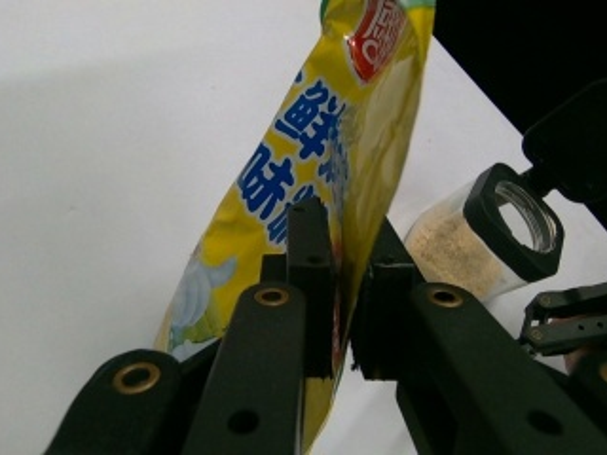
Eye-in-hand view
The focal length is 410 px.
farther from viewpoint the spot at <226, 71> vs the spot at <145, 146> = spot at <226, 71>
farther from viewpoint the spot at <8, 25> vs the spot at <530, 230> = spot at <530, 230>
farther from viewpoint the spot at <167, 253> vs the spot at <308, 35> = spot at <308, 35>
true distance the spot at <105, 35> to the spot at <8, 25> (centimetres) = 6
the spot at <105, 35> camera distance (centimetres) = 28
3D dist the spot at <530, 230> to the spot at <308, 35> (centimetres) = 27
